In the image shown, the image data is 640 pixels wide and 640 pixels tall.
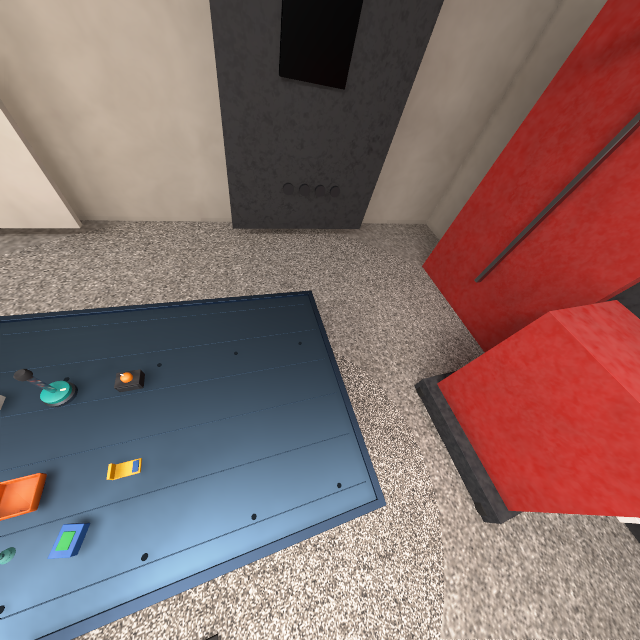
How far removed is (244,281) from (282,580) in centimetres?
235.1

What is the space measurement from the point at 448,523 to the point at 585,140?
2933 mm

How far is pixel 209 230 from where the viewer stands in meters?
2.993

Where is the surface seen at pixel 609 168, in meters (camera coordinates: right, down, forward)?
(2.009, -1.052, 1.676)

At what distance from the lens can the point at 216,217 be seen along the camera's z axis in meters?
3.075

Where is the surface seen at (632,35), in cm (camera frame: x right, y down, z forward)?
(196.9, -179.2, 152.1)

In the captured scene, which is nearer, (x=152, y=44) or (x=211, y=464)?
(x=211, y=464)

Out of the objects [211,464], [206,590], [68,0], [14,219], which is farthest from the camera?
[14,219]

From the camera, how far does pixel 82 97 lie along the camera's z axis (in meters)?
1.967

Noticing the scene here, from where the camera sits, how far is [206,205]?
292.2cm

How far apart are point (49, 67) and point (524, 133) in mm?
3831

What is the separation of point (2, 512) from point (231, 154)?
2.569m

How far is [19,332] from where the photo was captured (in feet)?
3.695

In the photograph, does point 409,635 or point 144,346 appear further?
point 409,635

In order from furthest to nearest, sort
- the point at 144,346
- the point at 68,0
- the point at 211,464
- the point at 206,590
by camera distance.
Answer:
the point at 68,0
the point at 206,590
the point at 144,346
the point at 211,464

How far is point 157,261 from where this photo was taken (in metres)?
2.546

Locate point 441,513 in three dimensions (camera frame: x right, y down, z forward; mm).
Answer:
(864, 1376, 1716)

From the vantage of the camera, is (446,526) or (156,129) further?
(156,129)

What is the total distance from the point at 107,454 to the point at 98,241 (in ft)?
8.510

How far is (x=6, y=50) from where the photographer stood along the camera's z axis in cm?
169.7

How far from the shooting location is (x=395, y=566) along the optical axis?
4.930 ft

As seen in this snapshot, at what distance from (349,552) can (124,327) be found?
6.092ft

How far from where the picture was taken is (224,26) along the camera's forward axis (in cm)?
160.5
